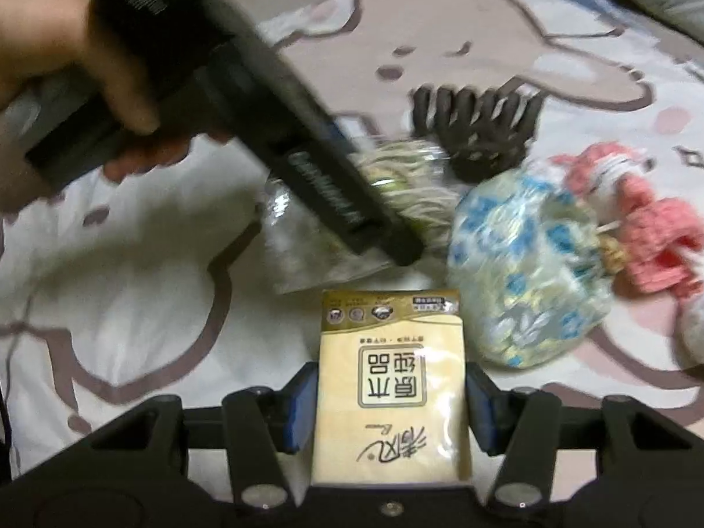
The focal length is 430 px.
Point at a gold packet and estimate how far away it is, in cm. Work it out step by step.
Pixel: (390, 421)
Edge pixels: (318, 387), (464, 388)
Apparent size = √((464 - 318)² + (388 - 387)²) = 146 px
True size ≈ 4.4 cm
Depth = focal length · true size / apparent size = 430 · 4.4 / 146 = 13.0 cm
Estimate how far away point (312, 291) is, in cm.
23.5
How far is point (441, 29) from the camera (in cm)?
42.2
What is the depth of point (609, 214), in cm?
22.9
